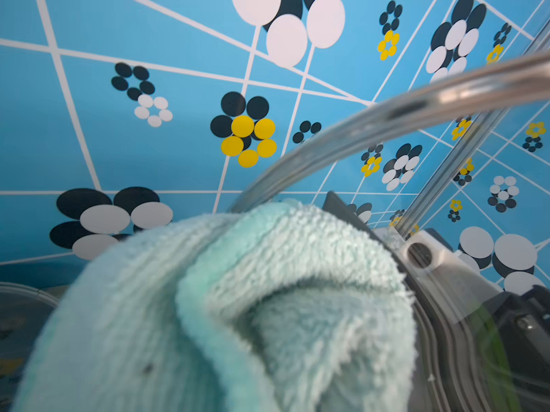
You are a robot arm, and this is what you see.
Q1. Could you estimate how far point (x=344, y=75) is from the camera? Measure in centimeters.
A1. 33.1

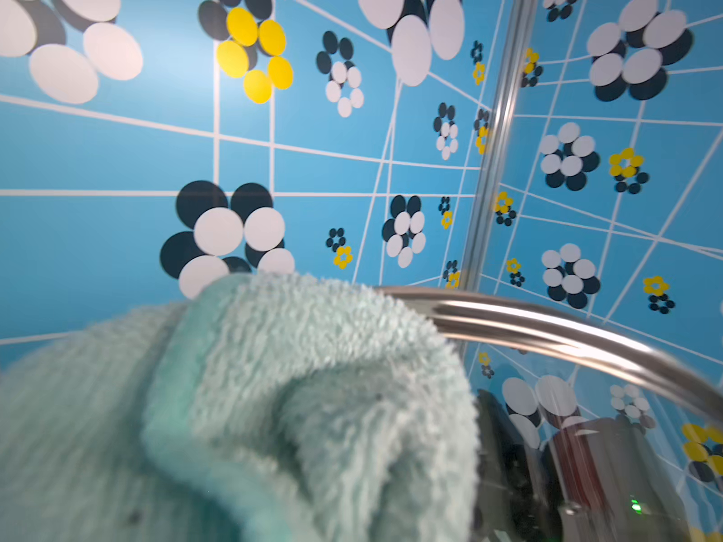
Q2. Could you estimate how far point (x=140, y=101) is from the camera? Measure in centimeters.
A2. 28.5

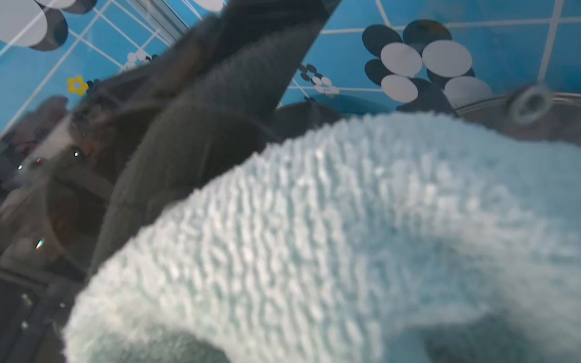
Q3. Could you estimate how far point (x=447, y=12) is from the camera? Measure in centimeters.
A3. 29.9

